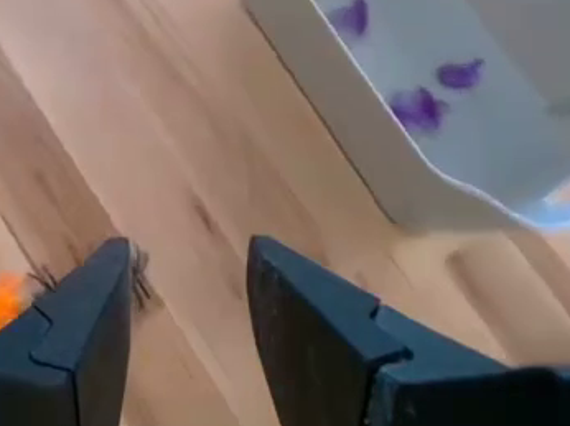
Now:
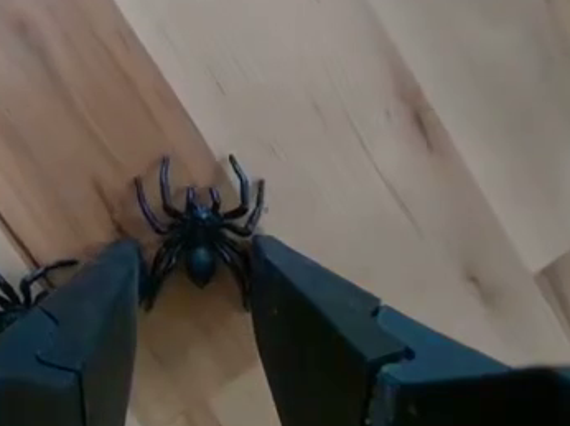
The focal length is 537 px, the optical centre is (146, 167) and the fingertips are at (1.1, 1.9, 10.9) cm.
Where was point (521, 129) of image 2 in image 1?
[244, 223]
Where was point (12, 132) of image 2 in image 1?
[37, 223]
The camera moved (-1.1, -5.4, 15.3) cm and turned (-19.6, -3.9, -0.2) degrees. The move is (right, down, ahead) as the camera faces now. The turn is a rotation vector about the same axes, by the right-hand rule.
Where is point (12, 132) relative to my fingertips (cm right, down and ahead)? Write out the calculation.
In image 1: (37, 223)
Lens distortion: small
Without the rotation = (37, 223) rotated by (19.6, 3.9, 0.2) degrees = (73, 37)
Shift in y = 37 - 132 = -95 px
Pixels from centre = 37 - 167 = -130 px
Depth = (focal length · move down - pixels from centre · move ahead) / shift = (537 · (-5.4) - (-130) · 15.3) / (-95) = (-2899.8 - (-1989)) / (-95) = -910.8 / (-95) = 9.6 cm
Right of the camera = (x - centre x) · depth / focal length = (12 - 146) · 9.6 / 537 = -2.4 cm
Down from the camera = (y - centre y) · depth / focal length = (132 - 167) · 9.6 / 537 = -0.6 cm
From the fingertips = (right, down, depth) - fingertips = (-2.4, -0.6, 9.6) - (1.1, 1.9, 10.9) = (-3.5, -2.5, -1.3) cm
Is that point where the fingertips would close? no
